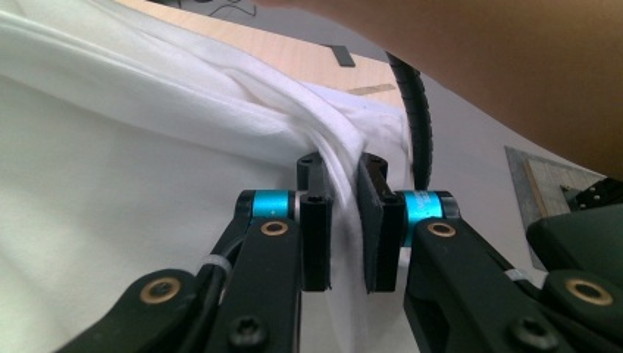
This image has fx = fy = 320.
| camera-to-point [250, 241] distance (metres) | 0.07 |
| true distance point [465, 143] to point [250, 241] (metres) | 1.54 |
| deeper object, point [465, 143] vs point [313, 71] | point [465, 143] |
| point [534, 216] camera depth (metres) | 1.23 |
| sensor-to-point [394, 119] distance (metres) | 0.29 |
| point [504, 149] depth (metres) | 1.46 |
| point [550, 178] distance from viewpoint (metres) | 1.40 |
